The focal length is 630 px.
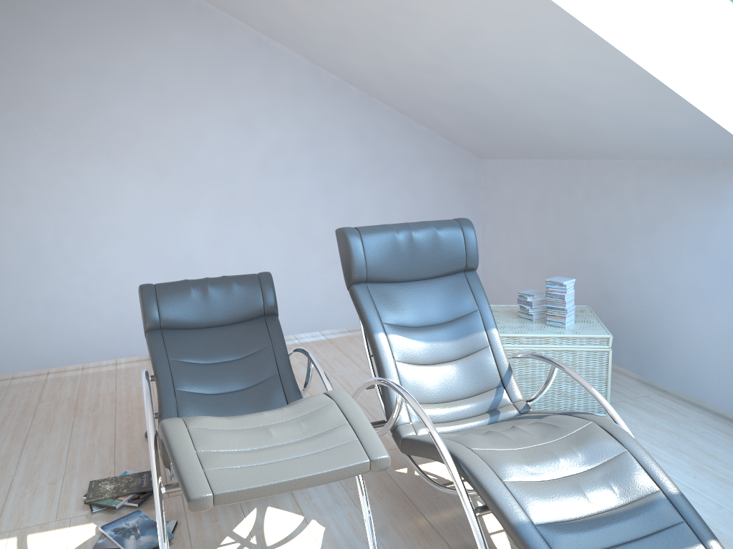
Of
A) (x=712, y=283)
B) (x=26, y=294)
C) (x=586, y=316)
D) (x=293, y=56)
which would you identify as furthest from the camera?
(x=293, y=56)

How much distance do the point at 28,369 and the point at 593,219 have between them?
4427mm

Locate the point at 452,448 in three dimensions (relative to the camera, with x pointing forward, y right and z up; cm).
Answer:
(233, 32, -64)

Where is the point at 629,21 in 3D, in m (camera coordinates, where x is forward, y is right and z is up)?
(2.89, 1.20, 1.15)

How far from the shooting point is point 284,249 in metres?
5.47

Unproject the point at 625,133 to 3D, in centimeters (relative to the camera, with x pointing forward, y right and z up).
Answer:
(383, 156, 85)

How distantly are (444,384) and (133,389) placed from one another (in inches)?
101

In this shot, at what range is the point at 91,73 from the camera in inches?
186

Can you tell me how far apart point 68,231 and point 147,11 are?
177 cm

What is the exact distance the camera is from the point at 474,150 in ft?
19.0

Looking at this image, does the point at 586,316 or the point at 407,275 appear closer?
the point at 407,275

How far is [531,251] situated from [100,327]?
3.59 metres

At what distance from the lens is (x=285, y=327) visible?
18.3 ft

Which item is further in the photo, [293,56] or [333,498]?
[293,56]

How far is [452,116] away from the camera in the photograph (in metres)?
5.06

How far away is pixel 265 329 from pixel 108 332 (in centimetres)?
219

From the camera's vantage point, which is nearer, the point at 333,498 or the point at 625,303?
the point at 333,498

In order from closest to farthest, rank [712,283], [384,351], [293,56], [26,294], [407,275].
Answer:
[384,351] → [407,275] → [712,283] → [26,294] → [293,56]

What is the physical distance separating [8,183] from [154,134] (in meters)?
1.10

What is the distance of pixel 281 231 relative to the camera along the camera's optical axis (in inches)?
214

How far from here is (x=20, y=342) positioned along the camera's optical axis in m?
4.86

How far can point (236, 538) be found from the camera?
275 centimetres

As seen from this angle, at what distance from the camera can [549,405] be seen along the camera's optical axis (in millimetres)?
3880
